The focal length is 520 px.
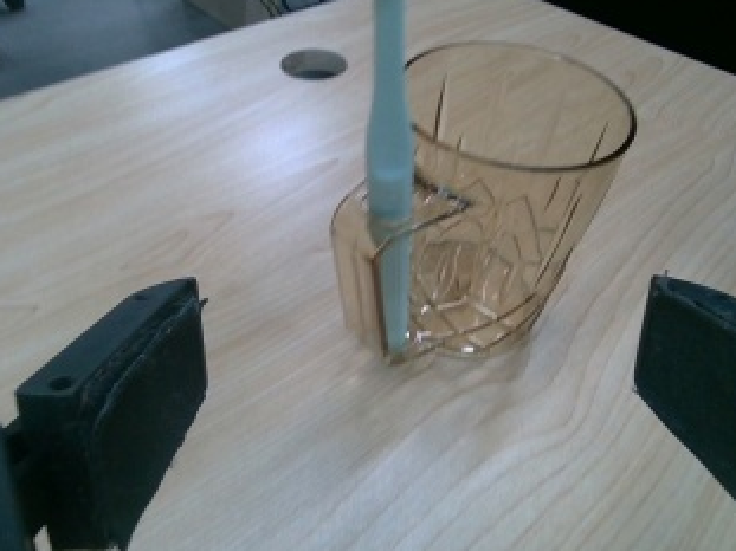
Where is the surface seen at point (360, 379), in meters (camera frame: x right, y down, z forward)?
(-0.003, 0.042, 0.208)

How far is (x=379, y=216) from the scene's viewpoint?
0.14 meters

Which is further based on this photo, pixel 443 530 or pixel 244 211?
pixel 244 211

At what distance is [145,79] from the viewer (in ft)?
1.18

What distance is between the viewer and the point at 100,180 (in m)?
0.28

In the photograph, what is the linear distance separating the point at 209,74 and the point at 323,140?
0.12 metres

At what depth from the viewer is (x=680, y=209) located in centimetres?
28.6

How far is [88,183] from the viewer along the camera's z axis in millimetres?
281

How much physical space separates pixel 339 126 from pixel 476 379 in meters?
0.19

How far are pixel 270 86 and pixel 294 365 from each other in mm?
229

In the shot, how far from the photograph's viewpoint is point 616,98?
172 millimetres

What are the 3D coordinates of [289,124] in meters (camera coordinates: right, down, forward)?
(-0.050, -0.097, 0.329)

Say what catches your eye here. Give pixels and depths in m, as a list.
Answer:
- toothbrush handle (391, 166): 0.129 m
- desk (100, 202): 0.272 m
- cup (524, 211): 0.151 m

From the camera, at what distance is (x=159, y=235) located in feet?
0.84

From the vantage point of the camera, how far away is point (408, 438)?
0.19 m

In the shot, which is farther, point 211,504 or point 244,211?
point 244,211

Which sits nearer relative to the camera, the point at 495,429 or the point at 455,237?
the point at 455,237

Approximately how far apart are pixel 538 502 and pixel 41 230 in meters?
0.26
